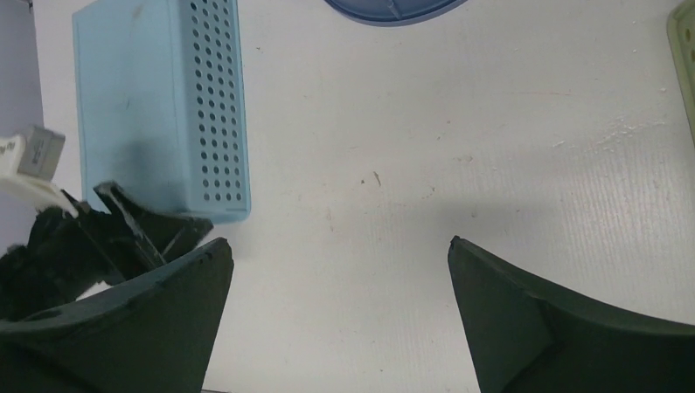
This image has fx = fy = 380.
Find the real distance, not the image one, between the surface at <575, 168> and the surface at <156, 217>. I need it in metres. Leave out the unit.

0.365

How far into the scene is the surface at <209, 375>, counting from the camera (metres)? Leave out the unit.

0.486

Say which is more distant from the camera: the surface at <155, 129> or the surface at <489, 11>.

surface at <155, 129>

